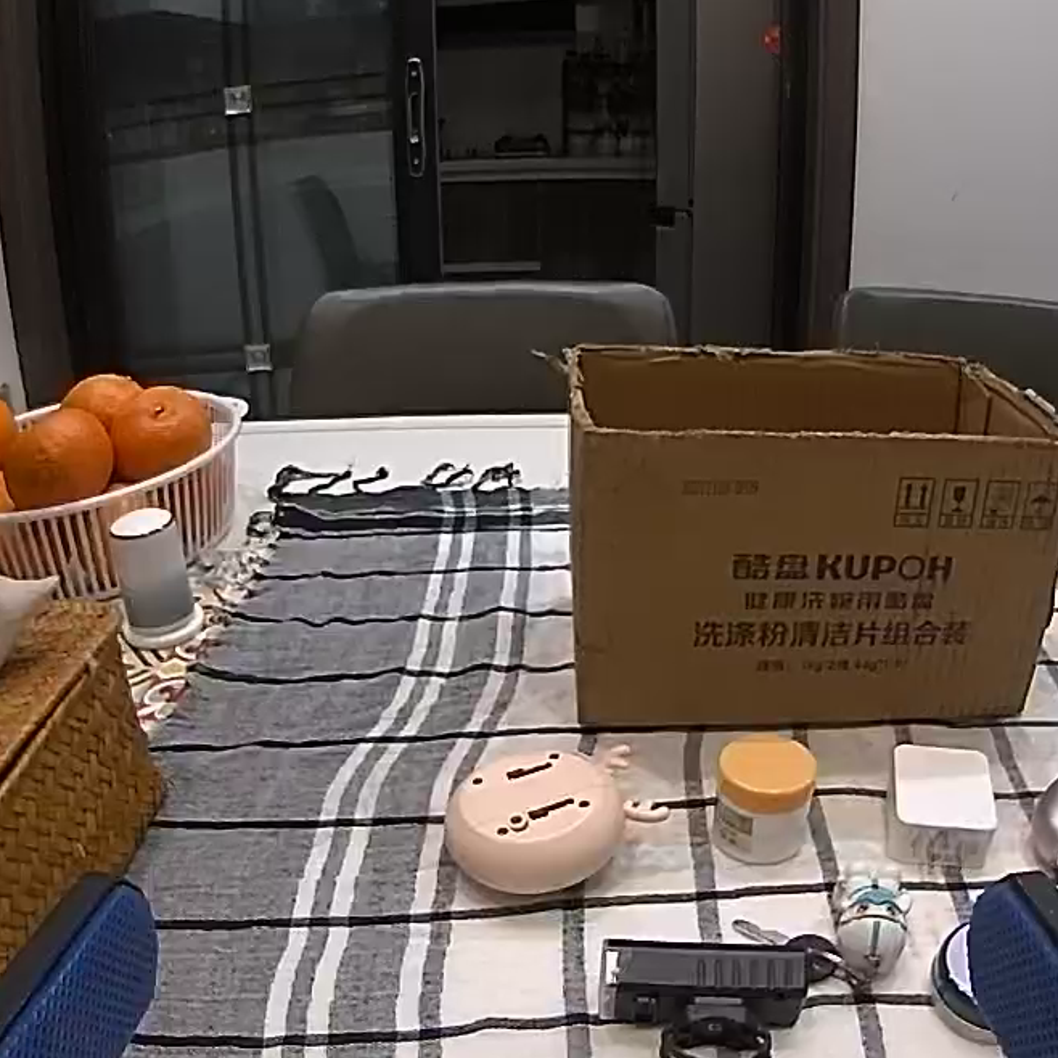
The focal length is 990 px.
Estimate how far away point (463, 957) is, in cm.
34.7
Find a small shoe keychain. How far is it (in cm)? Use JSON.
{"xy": [872, 907], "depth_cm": 33.1}
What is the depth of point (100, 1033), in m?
0.09
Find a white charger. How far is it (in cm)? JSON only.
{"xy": [938, 801], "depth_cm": 38.5}
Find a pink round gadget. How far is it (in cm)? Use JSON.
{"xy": [539, 822], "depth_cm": 36.6}
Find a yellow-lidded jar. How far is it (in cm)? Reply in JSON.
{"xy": [761, 796], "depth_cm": 37.3}
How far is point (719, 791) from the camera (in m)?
0.39
